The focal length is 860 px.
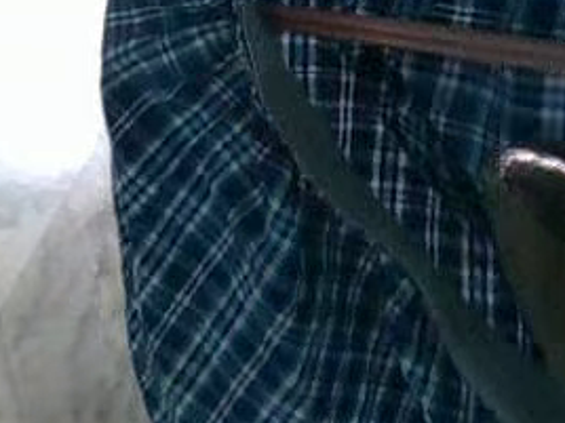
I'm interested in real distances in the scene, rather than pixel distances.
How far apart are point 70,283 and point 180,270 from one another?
2.691 ft

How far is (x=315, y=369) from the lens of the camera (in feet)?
0.96

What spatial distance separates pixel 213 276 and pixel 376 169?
65mm

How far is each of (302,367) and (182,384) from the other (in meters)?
0.04

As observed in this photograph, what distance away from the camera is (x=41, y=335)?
1016 mm

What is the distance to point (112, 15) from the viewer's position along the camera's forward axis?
0.27m

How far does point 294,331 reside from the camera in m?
0.29

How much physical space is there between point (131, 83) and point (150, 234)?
0.05 meters

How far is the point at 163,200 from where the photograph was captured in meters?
0.28

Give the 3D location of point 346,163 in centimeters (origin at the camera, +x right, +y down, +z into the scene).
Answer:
(1.9, -1.5, 26.3)

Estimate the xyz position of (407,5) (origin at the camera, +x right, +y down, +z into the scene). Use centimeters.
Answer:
(3.5, -5.9, 24.2)

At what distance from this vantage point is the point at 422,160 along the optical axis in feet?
0.87

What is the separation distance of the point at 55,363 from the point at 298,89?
810 mm

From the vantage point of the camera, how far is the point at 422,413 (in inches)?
11.70

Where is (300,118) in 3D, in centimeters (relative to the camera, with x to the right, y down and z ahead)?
(0.5, -2.8, 25.5)

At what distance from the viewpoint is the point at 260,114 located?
0.26 metres

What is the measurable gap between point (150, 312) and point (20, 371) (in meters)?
0.75

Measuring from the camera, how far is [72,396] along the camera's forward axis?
37.68 inches
